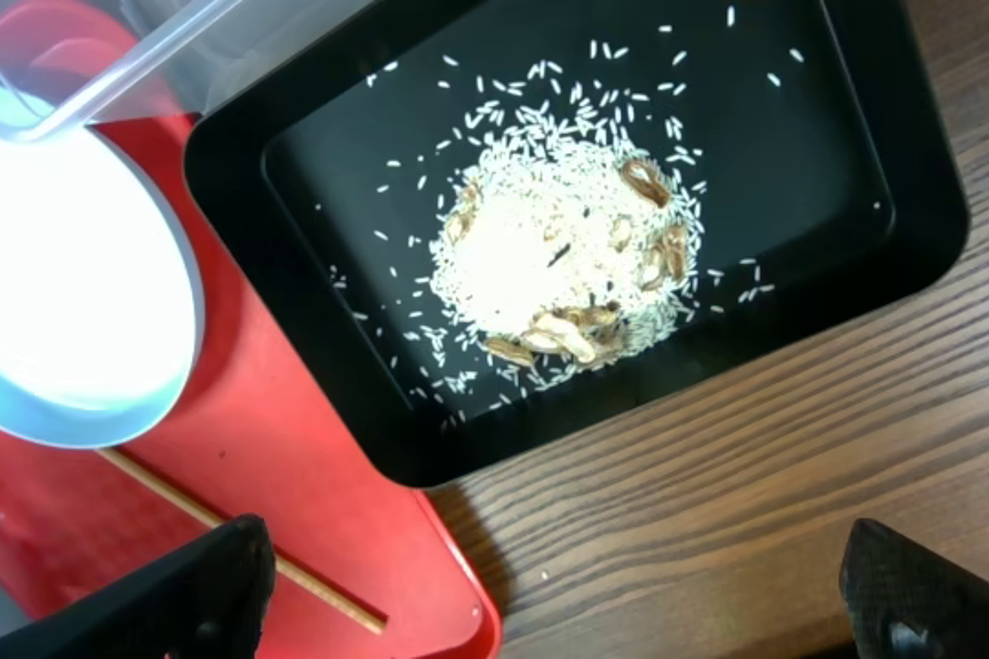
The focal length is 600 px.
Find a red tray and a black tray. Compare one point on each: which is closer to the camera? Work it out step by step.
Red tray: at (290, 465), depth ≈ 33.4 cm
Black tray: at (837, 183), depth ≈ 25.1 cm
Comparison: 25.1 < 33.4
Closer: black tray
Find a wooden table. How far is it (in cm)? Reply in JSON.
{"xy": [801, 478], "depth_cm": 30.4}
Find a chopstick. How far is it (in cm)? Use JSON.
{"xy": [328, 592], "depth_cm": 35.9}
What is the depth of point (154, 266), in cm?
29.7
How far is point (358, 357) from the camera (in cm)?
29.5
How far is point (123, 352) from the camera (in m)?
0.317
